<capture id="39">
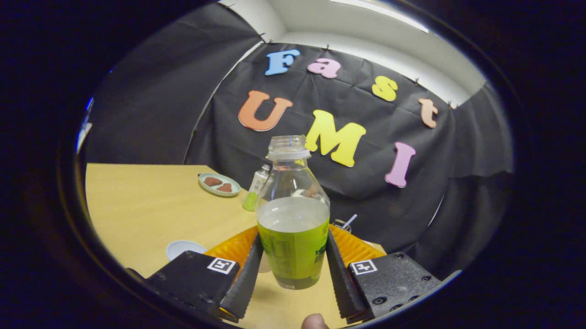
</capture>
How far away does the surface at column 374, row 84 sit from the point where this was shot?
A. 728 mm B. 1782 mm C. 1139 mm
A. 728 mm
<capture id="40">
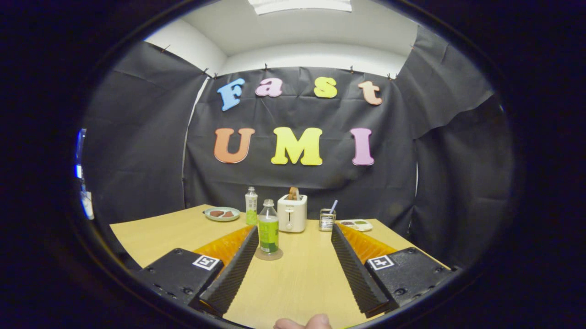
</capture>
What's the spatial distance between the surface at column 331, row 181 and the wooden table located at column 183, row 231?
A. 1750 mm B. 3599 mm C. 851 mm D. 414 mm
C. 851 mm
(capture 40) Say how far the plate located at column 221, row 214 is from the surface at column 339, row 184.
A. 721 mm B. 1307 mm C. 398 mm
A. 721 mm
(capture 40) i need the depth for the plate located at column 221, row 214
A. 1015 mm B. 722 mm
B. 722 mm
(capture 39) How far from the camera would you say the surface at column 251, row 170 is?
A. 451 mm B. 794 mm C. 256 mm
B. 794 mm
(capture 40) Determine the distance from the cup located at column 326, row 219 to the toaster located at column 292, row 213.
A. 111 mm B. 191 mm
B. 191 mm
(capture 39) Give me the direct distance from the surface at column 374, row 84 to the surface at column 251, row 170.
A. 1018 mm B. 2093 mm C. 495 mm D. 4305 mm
A. 1018 mm
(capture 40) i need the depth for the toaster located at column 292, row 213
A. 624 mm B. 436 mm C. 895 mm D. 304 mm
A. 624 mm
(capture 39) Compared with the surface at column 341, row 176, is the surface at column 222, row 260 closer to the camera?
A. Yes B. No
A. Yes
